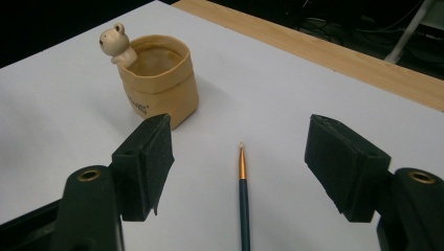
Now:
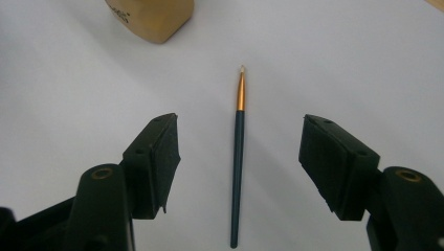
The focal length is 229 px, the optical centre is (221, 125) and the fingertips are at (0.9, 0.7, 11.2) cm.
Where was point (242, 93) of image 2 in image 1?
[243, 164]
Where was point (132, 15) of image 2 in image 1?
[150, 106]
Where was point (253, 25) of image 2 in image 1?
[248, 112]
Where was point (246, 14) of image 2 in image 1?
[241, 105]
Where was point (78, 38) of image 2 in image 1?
[102, 129]
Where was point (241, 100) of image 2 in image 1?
[242, 171]
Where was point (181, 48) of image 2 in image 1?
[189, 133]
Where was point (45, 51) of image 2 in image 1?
[72, 140]
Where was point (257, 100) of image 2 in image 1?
[257, 168]
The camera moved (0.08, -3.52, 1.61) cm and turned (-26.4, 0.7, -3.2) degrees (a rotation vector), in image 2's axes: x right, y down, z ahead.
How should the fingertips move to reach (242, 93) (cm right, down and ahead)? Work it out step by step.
Match in image 1: (243, 164)
Lens distortion: small
Corrected for the turn = (243, 164) rotated by (26.4, -0.7, 3.2) degrees = (241, 57)
Shift in y = 57 - 93 = -36 px
Pixels from centre = 57 - 125 = -68 px
Depth = (focal length * move down - pixels from centre * move ahead) / shift = (229 * (-3.52) - (-68) * 1.61) / (-36) = (-806.08 - (-109.48)) / (-36) = -696.6 / (-36) = 19.4 cm
Right of the camera = (x - centre x) * depth / focal length = (242 - 221) * 19.4 / 229 = 1.8 cm
Down from the camera = (y - centre y) * depth / focal length = (93 - 125) * 19.4 / 229 = -2.7 cm
Offset = (right, down, depth) - fingertips = (1.8, -2.7, 19.4) - (0.9, 0.7, 11.2) = (0.9, -3.4, 8.2) cm
If I closed now, would that point be between the fingertips? no
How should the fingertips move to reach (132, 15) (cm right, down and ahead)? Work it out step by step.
Match in image 1: (150, 106)
Lens distortion: small
Corrected for the turn = (150, 106) rotated by (26.4, -0.7, 3.2) degrees = (139, -19)
Shift in y = -19 - 15 = -34 px
Pixels from centre = -19 - 125 = -144 px
Depth = (focal length * move down - pixels from centre * move ahead) / shift = (229 * (-3.52) - (-144) * 1.61) / (-34) = (-806.08 - (-231.84)) / (-34) = -574.24 / (-34) = 16.9 cm
Right of the camera ≈ -6.7 cm
Down from the camera ≈ -8.2 cm
Offset = (right, down, depth) - fingertips = (-6.7, -8.2, 16.9) - (0.9, 0.7, 11.2) = (-7.6, -8.9, 5.7) cm
If I closed now, would that point be between the fingertips? no
